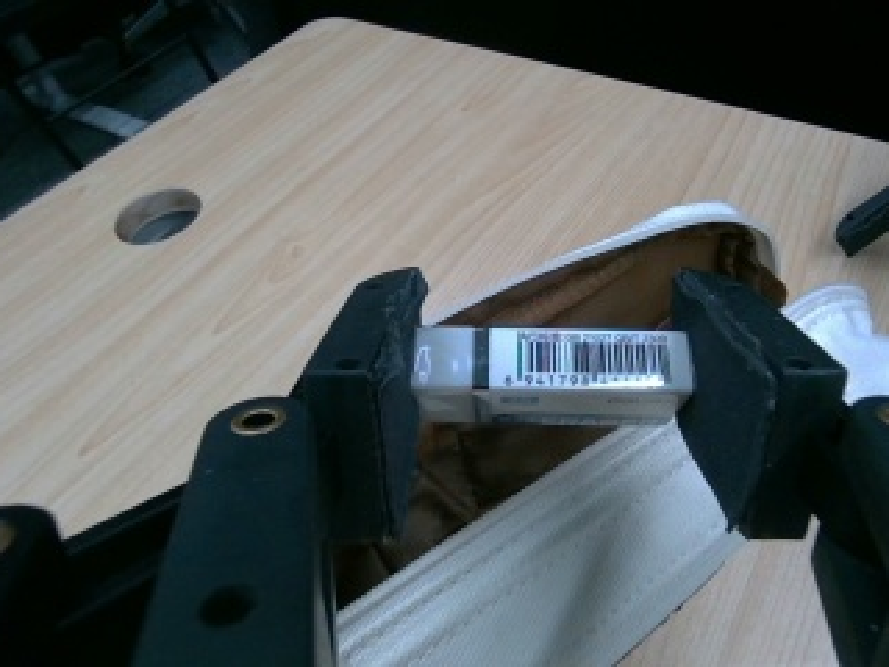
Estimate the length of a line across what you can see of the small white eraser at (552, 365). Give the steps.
Actual size ≈ 1.6 cm
Edges: (552, 423), (553, 328)
Apparent size = √((553 - 552)² + (423 - 328)²) = 95 px
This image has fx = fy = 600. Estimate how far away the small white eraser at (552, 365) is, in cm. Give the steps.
Depth = focal length · actual size / apparent size = 600 · 1.6 / 95 = 10.1 cm
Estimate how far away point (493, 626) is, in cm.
10.8
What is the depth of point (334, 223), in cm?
34.2
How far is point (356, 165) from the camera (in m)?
0.376
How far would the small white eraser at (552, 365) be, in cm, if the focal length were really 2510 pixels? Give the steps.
Depth = focal length · actual size / apparent size = 2510 · 1.6 / 95 = 42.3 cm
